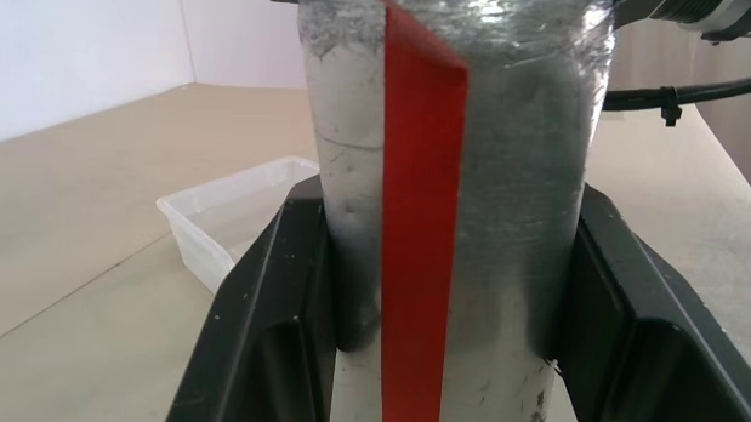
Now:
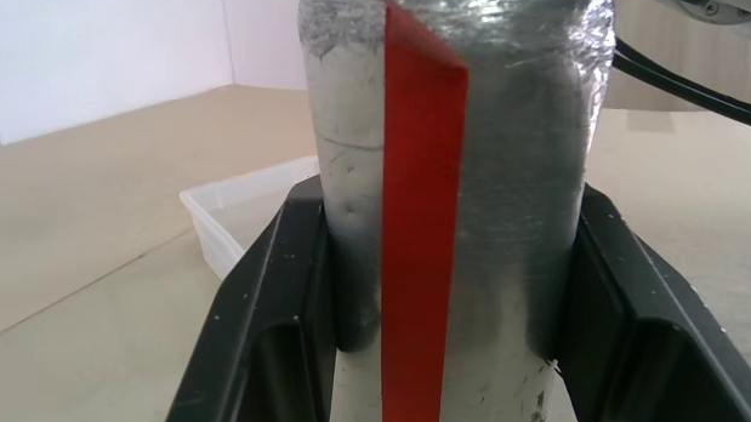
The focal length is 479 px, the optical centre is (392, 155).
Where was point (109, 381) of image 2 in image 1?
[100, 388]
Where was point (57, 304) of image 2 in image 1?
[36, 317]
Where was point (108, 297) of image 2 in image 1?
[89, 307]
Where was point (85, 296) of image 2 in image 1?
[64, 307]
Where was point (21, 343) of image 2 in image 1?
[2, 358]
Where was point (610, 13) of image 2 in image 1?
on the gripper
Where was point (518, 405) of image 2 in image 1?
on the gripper
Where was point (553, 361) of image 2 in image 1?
on the gripper
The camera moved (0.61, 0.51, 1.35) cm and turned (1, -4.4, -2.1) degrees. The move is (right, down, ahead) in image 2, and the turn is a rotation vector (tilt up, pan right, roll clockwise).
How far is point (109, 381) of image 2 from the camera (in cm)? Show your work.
Match in image 1: (100, 388)
Lens distortion: too large to triangulate
Depth ≈ 22.4 cm
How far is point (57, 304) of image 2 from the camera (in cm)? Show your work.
Match in image 1: (36, 317)
Lens distortion: too large to triangulate
Depth ≈ 28.6 cm
